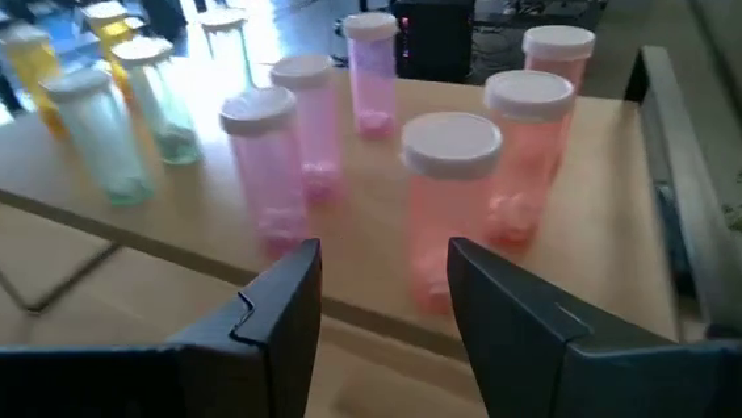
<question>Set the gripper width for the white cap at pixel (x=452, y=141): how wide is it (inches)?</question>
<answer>around 1.0in</answer>
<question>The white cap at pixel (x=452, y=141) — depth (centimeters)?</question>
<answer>around 11.2cm</answer>
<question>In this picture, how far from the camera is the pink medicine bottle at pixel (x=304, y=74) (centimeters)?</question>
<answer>around 16.3cm</answer>
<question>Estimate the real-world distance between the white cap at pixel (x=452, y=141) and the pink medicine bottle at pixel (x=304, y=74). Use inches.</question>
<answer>around 2.9in</answer>
